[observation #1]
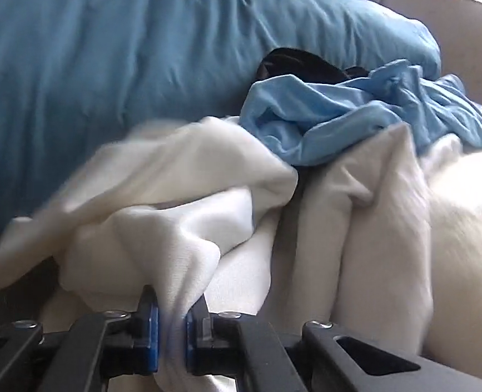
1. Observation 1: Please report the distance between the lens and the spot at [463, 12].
About 113.6 cm.
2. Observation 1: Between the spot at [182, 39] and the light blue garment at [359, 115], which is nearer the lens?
The light blue garment at [359, 115].
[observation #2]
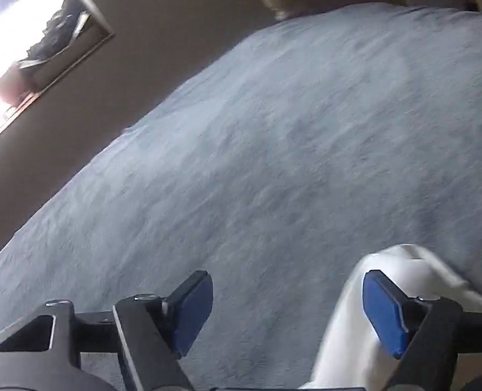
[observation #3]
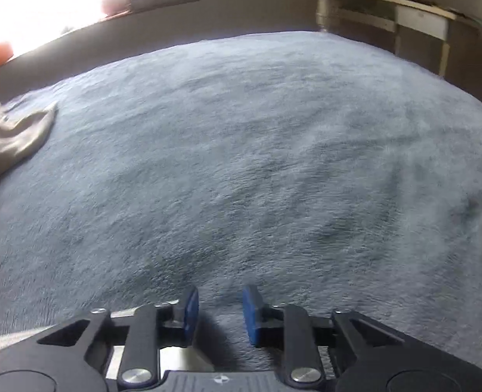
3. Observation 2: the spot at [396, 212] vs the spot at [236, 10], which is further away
The spot at [236, 10].
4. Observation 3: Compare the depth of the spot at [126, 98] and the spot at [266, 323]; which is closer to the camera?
The spot at [266, 323].
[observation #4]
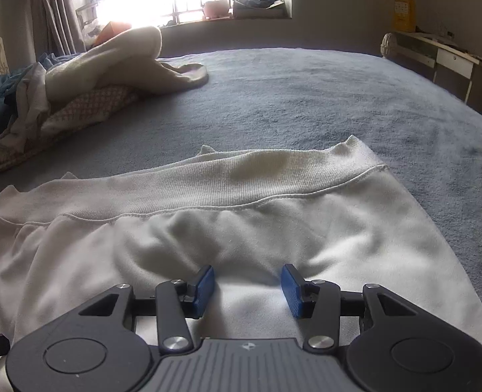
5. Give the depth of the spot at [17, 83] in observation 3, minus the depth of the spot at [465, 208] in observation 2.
83.8 cm.
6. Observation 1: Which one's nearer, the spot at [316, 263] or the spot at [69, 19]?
The spot at [316, 263].
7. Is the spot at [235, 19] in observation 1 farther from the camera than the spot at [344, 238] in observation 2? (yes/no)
Yes.
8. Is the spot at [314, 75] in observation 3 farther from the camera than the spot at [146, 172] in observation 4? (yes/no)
Yes.
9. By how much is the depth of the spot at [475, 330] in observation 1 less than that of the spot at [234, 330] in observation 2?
10.0 cm.
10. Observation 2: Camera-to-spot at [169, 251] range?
About 41.4 cm.
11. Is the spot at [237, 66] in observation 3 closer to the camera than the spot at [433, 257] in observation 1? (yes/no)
No.
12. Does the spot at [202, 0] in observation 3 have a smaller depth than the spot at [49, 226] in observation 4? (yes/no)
No.
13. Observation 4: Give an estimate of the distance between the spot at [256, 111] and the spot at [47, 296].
About 32.7 cm.
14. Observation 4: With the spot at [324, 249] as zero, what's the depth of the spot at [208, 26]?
About 114.4 cm.
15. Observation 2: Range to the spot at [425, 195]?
About 28.8 cm.
